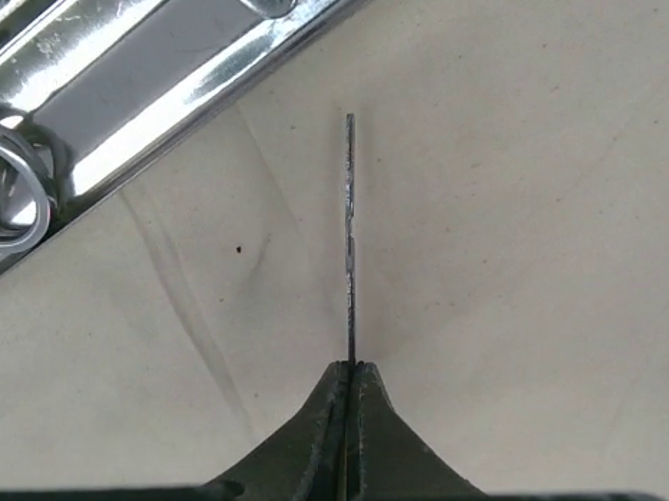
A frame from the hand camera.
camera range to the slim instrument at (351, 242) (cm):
15
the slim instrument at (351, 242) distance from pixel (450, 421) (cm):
7
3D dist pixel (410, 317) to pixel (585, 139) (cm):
7
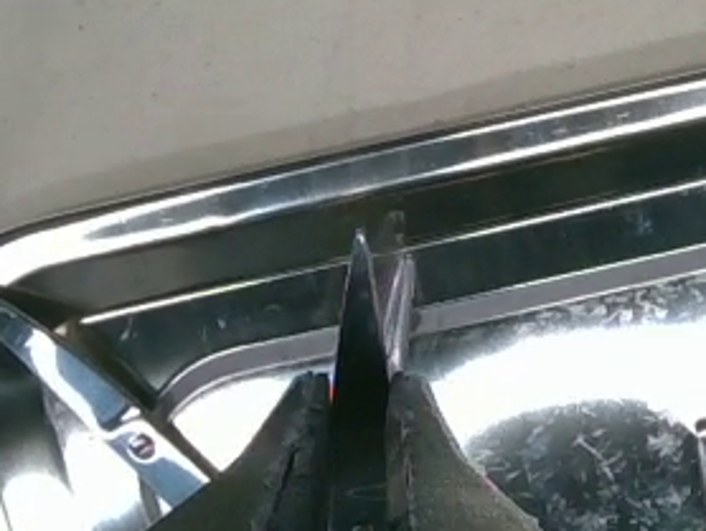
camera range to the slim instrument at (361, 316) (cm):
15
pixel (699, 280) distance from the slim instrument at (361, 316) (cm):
7
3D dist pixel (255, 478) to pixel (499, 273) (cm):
9
